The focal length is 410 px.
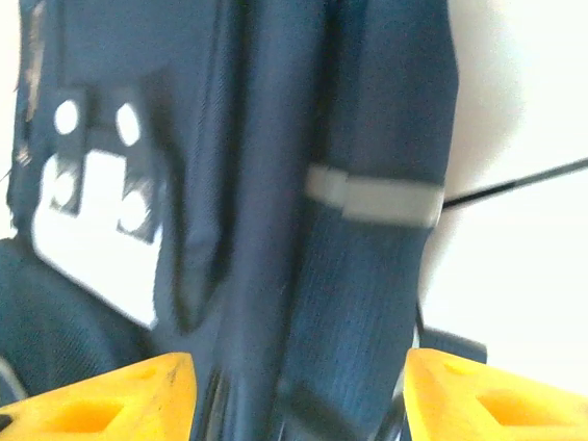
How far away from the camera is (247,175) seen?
13.8 cm

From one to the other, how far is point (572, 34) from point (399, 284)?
4.01 inches

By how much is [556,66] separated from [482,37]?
0.029m

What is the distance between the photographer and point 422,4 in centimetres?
11.8

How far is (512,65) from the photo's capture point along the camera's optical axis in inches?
5.80

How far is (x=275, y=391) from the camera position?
0.144 meters

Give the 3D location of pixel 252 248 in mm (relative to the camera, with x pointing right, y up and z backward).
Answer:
(-14, -9, -137)

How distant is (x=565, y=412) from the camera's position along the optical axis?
0.063 meters

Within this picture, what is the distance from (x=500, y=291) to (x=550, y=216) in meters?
0.031

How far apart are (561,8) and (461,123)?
0.047 metres

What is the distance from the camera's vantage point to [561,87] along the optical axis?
137mm

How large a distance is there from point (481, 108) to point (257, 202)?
0.091m

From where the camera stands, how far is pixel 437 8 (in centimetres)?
11.8

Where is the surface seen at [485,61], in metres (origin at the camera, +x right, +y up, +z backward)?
(0.072, 0.059, -0.153)

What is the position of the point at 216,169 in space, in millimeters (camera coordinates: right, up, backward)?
(-26, 18, -140)

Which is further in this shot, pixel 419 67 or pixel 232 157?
pixel 232 157

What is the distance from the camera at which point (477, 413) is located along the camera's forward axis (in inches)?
2.49

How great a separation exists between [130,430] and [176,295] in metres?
0.094

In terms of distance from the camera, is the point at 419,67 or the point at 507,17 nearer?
the point at 419,67

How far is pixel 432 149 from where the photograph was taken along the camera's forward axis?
121mm
